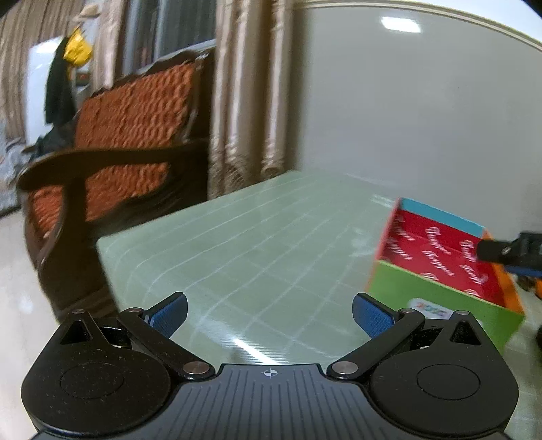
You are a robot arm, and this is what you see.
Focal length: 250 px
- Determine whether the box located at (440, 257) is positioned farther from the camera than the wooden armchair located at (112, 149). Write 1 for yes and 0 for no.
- 0
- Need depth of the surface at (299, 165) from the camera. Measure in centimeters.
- 72.4 centimeters
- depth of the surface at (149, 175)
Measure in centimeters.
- 78.2 centimeters
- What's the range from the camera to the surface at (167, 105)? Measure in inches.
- 28.5 inches
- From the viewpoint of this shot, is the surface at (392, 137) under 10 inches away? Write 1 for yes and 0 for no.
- 0
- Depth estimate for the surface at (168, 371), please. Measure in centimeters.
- 6.1 centimeters
